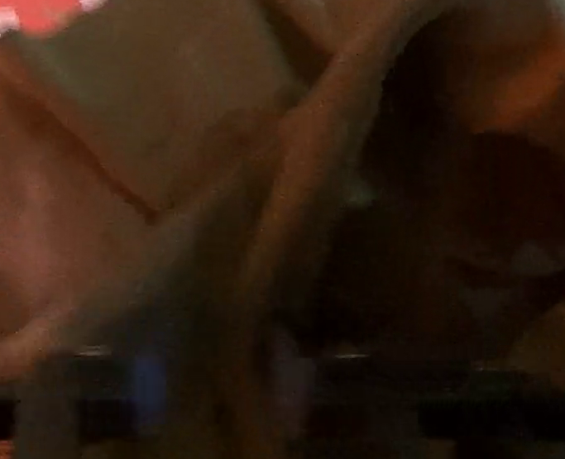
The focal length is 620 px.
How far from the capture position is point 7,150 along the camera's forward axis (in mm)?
207

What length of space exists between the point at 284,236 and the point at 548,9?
8.5cm

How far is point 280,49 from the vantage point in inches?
7.68

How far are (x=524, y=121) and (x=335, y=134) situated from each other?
0.059 meters

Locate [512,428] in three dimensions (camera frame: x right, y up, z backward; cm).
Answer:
(3.4, -2.9, -8.3)

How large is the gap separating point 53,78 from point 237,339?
114 millimetres

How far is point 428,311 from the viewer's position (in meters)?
0.191

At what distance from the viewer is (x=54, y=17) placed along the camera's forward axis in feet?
0.879

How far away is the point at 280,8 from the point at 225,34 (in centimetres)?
2.1

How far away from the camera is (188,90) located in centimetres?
19.8

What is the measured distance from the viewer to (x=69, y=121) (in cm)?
19.8

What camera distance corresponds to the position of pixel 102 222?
0.193 m

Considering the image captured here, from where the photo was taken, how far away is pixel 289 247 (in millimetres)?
144

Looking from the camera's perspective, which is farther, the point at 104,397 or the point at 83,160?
the point at 83,160

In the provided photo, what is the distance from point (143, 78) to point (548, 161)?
133 millimetres

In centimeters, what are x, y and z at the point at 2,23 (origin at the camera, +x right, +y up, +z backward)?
(-13.4, 9.8, -26.6)

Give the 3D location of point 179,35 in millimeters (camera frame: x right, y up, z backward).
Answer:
(-35, 67, -207)

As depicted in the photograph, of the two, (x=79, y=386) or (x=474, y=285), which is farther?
(x=474, y=285)

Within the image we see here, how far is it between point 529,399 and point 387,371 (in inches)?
0.98

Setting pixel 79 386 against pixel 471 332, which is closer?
pixel 79 386

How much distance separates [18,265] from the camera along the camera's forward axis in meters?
0.193
